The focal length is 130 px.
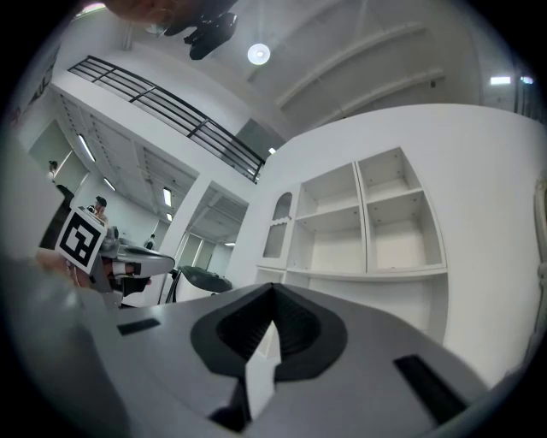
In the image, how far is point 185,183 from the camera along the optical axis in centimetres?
257.1

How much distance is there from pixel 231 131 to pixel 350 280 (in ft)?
11.772

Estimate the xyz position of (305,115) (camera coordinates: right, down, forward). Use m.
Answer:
(1.130, -3.795, 3.880)

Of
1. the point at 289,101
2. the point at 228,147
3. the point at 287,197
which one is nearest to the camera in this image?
the point at 287,197

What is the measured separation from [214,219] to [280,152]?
290.2cm

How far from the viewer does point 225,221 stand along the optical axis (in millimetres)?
3933

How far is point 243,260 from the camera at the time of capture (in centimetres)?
159.3

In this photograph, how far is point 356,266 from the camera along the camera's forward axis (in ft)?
2.082

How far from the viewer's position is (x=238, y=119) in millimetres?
2936

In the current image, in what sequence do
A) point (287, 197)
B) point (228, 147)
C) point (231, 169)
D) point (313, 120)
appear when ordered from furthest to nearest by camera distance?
point (313, 120)
point (228, 147)
point (231, 169)
point (287, 197)

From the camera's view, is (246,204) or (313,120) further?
(313,120)

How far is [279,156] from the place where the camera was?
2420 millimetres

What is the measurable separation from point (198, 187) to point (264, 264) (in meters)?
1.644

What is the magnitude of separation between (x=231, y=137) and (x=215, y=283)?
2.931 metres

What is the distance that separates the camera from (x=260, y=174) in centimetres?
279.1

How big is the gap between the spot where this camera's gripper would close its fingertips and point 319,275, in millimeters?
600

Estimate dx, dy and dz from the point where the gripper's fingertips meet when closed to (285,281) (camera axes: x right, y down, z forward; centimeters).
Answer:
(6.4, 27.7, 55.0)

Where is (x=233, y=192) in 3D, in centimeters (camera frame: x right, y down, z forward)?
(-71.1, -47.3, 216.4)

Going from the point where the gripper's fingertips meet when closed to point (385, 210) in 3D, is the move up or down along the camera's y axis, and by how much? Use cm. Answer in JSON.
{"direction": "up", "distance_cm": 9.7}

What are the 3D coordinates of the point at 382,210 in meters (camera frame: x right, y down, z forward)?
(0.518, -0.048, 0.512)

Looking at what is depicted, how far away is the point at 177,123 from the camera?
176.7 centimetres

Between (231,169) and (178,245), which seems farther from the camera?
(231,169)

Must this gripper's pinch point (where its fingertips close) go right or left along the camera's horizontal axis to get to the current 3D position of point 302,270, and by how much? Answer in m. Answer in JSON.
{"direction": "right", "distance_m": 0.149}

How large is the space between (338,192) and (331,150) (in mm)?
682

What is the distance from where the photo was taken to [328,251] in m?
0.812

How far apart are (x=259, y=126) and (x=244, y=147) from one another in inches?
54.99
